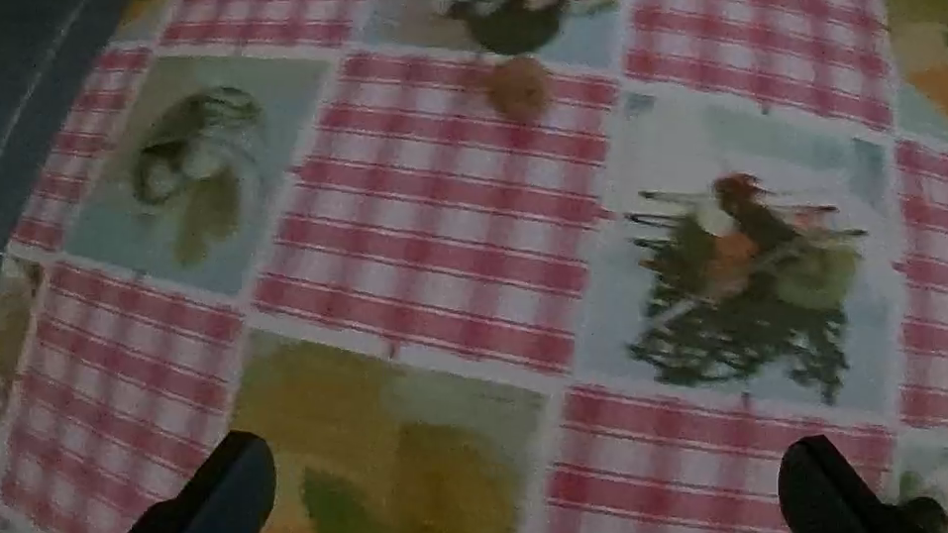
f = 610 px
> For a two-finger grasp, how wide is the small brown fruit in centimeters?
2.8 centimetres.
